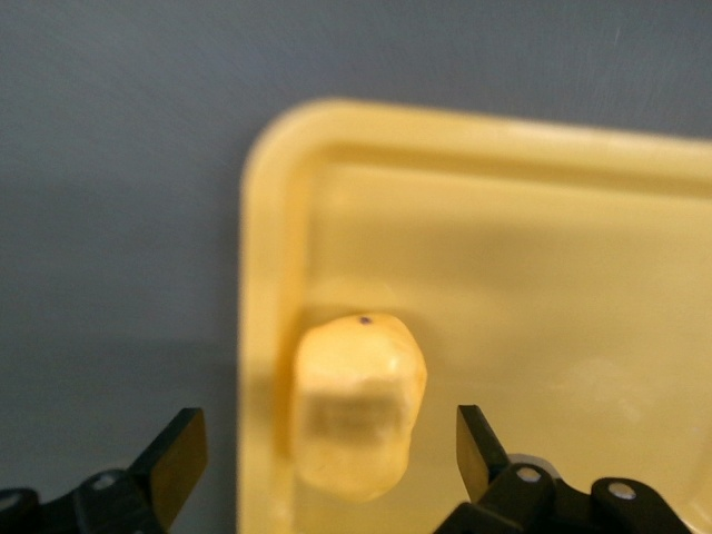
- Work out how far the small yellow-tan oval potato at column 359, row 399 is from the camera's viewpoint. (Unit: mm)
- 177 mm
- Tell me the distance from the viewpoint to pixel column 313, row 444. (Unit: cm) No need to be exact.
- 18 cm
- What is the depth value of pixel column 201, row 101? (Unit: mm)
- 184 mm
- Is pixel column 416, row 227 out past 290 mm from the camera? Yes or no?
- no
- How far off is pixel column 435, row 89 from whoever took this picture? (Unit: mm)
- 191 mm
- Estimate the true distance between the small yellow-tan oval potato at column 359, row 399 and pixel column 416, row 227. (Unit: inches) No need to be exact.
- 3 in
